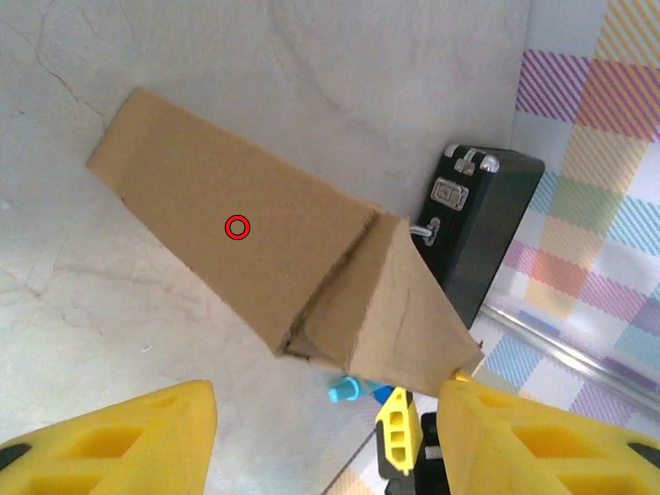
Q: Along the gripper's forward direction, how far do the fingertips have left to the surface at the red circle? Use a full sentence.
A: For the fingertips to be even with the surface at the red circle, the arm must advance 2.5 in.
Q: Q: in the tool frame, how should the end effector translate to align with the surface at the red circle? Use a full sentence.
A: Centering the claw on the surface at the red circle means moving it 1.2 in left and 0.7 in up.
